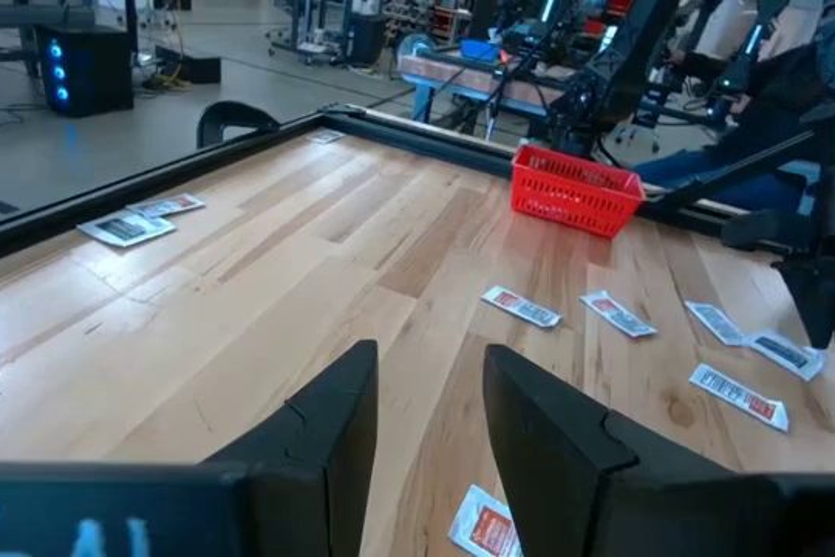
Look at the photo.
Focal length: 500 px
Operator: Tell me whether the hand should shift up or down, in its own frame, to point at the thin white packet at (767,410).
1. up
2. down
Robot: 2
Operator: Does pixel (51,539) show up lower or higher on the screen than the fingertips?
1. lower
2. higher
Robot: 1
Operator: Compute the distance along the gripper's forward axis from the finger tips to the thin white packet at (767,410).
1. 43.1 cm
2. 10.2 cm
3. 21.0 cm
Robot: 3
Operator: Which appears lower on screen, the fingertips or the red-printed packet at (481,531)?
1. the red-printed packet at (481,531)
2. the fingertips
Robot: 1
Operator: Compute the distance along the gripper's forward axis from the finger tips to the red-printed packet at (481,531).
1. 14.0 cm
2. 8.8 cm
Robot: 2
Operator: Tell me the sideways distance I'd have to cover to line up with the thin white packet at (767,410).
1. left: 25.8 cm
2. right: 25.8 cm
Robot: 2
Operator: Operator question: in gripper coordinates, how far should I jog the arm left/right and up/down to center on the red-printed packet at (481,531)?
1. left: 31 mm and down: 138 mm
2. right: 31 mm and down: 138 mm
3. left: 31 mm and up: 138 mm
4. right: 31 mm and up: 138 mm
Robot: 2
